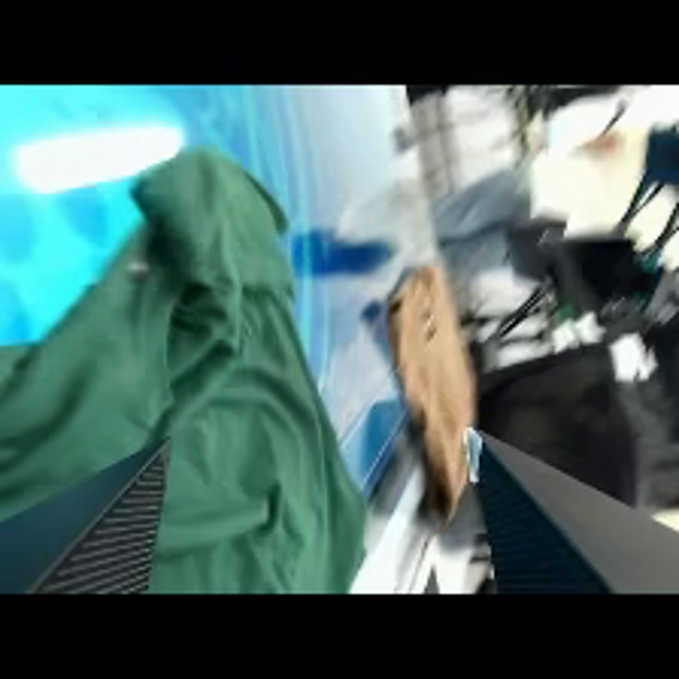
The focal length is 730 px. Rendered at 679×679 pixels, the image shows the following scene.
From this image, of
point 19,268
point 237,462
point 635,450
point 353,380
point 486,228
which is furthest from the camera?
point 486,228

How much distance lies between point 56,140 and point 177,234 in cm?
10.1

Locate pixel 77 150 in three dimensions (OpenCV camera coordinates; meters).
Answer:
(-0.151, -0.127, 0.460)

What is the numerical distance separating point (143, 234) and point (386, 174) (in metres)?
0.602

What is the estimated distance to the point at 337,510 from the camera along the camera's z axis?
0.746 meters

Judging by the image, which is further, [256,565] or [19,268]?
[256,565]

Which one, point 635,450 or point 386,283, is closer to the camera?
point 386,283

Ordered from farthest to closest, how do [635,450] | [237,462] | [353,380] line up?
[635,450] → [353,380] → [237,462]

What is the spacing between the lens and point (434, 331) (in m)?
1.055

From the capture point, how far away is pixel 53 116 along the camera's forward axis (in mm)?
444

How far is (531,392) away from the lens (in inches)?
70.68

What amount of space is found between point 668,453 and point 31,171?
5.278ft

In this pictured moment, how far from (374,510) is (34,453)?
21.13 inches

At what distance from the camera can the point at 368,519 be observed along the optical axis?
0.835m

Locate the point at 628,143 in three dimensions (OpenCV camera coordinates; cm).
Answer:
(92.0, -61.0, 214.3)

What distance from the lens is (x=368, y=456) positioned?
855mm

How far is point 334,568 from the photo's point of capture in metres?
0.727

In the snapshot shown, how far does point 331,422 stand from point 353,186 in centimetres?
31.9

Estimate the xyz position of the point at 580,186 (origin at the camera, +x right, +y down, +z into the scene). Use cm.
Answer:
(80.3, -50.1, 221.2)

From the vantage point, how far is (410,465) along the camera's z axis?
3.239 feet

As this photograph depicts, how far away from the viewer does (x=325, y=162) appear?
2.756 ft

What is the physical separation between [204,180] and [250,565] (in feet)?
0.987

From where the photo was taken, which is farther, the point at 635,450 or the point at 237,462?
the point at 635,450
